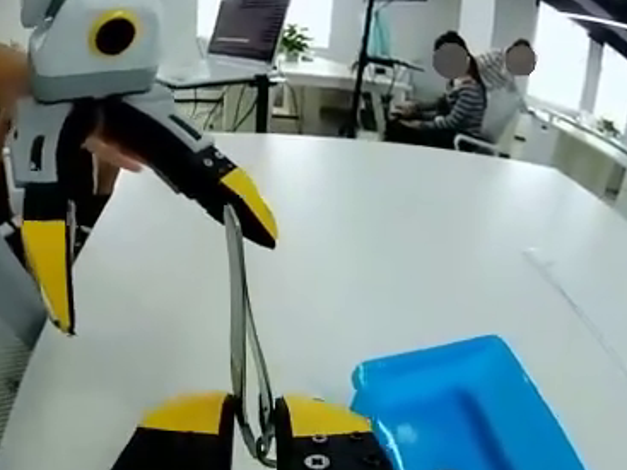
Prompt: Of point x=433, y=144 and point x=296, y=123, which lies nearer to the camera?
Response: point x=433, y=144

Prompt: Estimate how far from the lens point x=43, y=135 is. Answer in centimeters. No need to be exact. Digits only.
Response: 14

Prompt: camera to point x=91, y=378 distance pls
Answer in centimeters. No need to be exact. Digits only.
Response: 20

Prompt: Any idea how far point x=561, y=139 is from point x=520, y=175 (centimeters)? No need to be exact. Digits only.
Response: 239

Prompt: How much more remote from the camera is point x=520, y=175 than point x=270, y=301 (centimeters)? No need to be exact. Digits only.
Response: 50

